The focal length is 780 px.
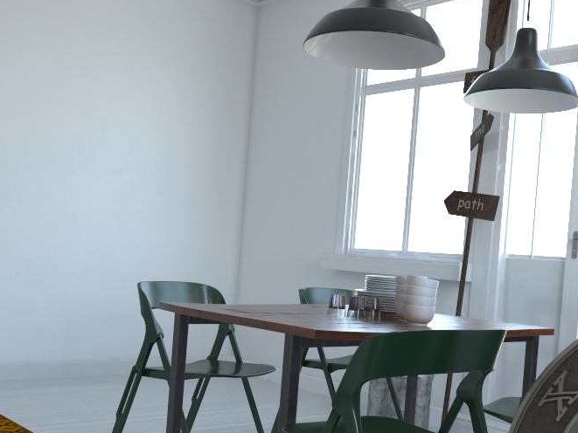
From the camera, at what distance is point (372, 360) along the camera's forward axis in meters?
2.23

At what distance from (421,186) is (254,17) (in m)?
2.86

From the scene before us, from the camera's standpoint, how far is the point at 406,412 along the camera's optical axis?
4335 millimetres

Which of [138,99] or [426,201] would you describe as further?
[138,99]

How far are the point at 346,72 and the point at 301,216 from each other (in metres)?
1.33

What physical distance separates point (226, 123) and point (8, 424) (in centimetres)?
540

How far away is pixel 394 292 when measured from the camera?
12.0ft

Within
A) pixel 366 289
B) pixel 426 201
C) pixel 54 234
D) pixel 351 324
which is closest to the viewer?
pixel 351 324

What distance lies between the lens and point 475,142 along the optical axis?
5.47 metres

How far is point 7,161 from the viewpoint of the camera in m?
6.36

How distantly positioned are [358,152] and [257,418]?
3093 millimetres

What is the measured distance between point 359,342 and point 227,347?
4863 millimetres

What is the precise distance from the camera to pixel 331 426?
7.66ft

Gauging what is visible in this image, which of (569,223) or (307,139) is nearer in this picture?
(569,223)

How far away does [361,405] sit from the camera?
623cm

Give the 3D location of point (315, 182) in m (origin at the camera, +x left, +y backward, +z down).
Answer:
(-0.24, -6.99, -0.31)

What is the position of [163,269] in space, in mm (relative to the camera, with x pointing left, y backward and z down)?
(1158, -7255, 495)

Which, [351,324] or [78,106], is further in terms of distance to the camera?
[78,106]

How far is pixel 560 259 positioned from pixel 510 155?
0.85 meters

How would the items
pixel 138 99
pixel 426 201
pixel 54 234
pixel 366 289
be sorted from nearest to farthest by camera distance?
1. pixel 366 289
2. pixel 426 201
3. pixel 54 234
4. pixel 138 99

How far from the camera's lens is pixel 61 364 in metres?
6.61

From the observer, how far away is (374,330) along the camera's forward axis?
2.88 meters

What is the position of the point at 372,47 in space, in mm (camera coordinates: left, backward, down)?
(-414, -3849, -827)
